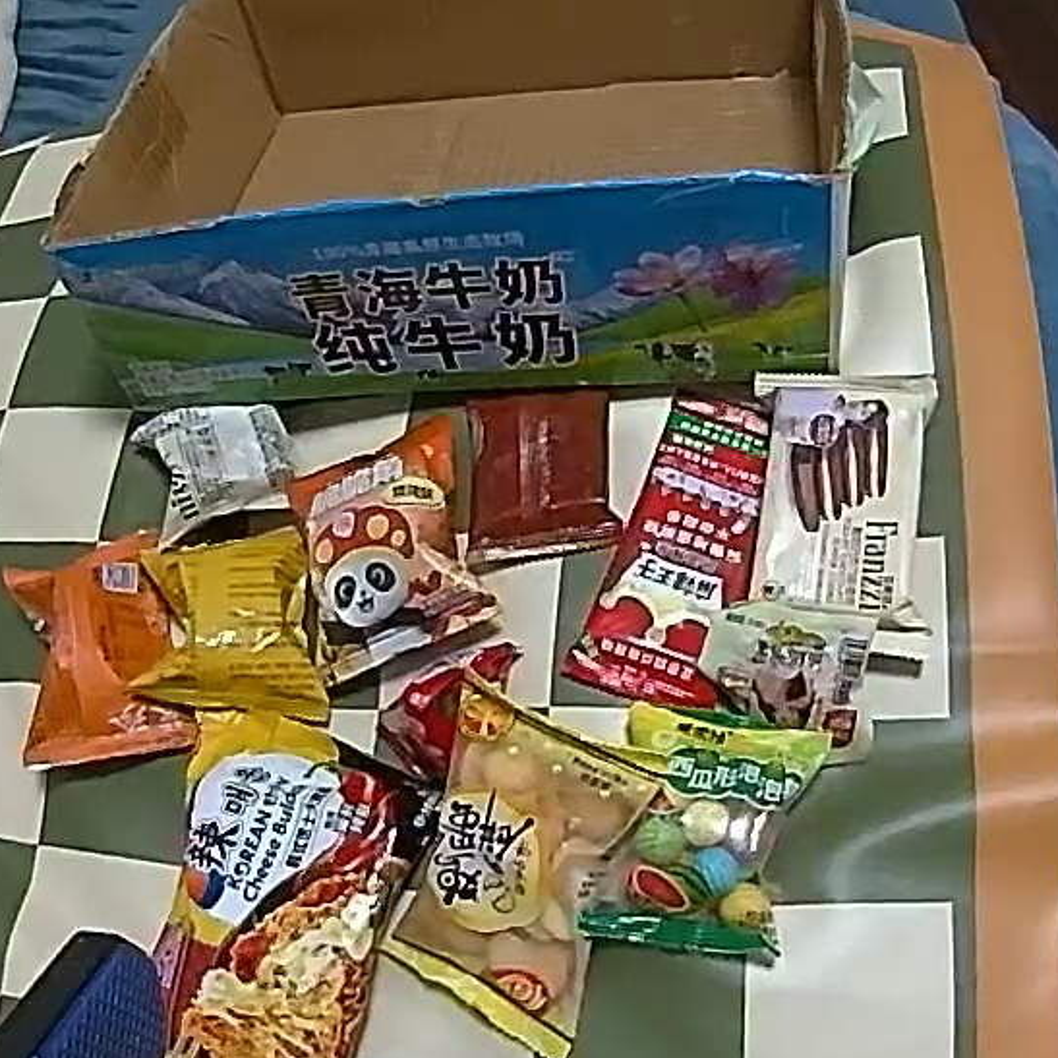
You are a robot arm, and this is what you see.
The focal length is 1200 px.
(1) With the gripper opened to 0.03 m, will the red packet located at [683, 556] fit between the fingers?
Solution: No
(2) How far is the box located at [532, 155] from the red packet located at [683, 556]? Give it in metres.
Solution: 0.27 m
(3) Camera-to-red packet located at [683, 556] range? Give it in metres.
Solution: 0.47 m
